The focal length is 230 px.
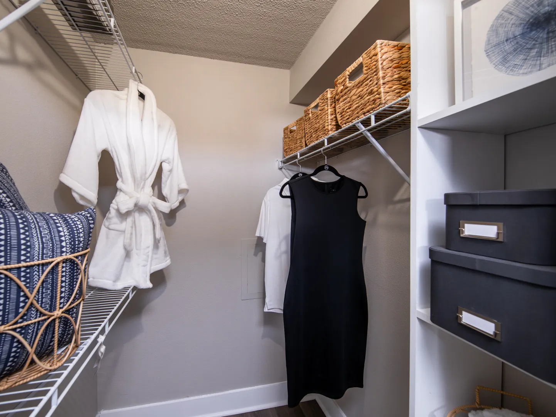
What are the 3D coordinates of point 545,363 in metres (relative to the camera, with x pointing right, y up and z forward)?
(0.44, -0.26, 0.45)

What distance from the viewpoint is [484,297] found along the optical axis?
539mm

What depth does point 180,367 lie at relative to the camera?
1.52m

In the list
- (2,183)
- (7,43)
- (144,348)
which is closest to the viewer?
(2,183)

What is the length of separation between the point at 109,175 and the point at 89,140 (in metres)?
0.54

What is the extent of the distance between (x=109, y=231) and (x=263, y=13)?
52.2 inches

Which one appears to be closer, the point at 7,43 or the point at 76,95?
the point at 7,43

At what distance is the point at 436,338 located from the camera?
69 centimetres

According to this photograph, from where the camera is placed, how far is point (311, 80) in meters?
1.50

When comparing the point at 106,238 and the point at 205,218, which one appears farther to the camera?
the point at 205,218

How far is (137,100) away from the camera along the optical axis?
1014 millimetres

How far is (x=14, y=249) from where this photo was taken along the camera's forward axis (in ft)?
1.25

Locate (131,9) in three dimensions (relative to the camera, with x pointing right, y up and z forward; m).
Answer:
(-0.77, 1.03, 1.13)

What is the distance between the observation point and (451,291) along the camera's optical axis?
0.59m

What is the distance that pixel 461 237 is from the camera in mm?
595

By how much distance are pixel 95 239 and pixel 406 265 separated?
1.70 m

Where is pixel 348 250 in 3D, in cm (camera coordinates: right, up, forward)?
(33, -20, 119)

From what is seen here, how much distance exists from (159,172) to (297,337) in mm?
1328

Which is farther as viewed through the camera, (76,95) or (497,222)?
(76,95)

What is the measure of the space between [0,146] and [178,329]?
1356mm

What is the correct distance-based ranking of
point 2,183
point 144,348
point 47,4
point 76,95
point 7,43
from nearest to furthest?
point 2,183 → point 7,43 → point 47,4 → point 76,95 → point 144,348

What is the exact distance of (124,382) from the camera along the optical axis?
4.63 ft

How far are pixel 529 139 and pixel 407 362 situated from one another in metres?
0.97
